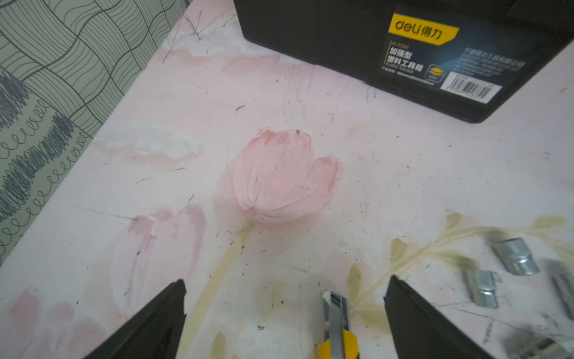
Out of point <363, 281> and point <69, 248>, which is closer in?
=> Point <363, 281> is closer.
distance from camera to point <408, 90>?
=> Its depth is about 0.235 m.
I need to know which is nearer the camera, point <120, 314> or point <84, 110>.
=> The closer one is point <120, 314>.
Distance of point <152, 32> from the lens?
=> Depth: 0.382 m.
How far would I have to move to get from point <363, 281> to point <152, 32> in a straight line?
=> I get 0.496 m.
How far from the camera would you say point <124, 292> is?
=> I'd estimate 0.186 m.
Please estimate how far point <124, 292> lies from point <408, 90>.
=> Around 0.334 m, point to point.
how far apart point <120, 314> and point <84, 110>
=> That's roughly 0.271 m.
